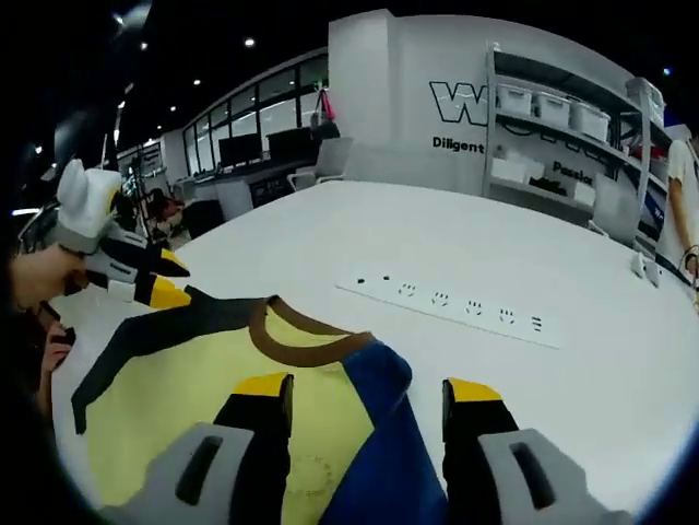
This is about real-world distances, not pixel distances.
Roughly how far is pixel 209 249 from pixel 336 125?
2.266 meters

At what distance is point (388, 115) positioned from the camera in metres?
1.859

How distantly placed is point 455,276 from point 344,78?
2.536 meters

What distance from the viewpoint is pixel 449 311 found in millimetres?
245

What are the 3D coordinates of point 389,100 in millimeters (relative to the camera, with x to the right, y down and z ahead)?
(251, -1692, 1775)

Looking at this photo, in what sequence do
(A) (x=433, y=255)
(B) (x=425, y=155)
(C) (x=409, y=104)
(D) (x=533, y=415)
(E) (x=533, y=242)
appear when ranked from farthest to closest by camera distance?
1. (C) (x=409, y=104)
2. (B) (x=425, y=155)
3. (E) (x=533, y=242)
4. (A) (x=433, y=255)
5. (D) (x=533, y=415)

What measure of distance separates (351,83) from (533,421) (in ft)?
8.777

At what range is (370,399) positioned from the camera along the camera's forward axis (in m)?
0.158

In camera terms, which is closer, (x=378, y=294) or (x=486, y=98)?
(x=378, y=294)

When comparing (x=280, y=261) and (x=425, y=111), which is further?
(x=425, y=111)

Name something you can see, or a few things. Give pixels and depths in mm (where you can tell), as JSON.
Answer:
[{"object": "flush power strip", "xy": [448, 298], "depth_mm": 264}, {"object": "shirt", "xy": [218, 405]}, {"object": "blue sleeve", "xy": [378, 439], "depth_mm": 126}]

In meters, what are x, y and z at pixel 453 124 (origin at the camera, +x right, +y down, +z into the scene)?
(0.900, -1.491, 1.822)

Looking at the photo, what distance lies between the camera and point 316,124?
2010mm

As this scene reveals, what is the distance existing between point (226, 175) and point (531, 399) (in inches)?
102.97

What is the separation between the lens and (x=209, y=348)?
19.7 cm

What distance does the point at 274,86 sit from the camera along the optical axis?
2.666 meters

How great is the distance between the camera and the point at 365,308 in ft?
0.836

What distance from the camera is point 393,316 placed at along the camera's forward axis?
243 mm
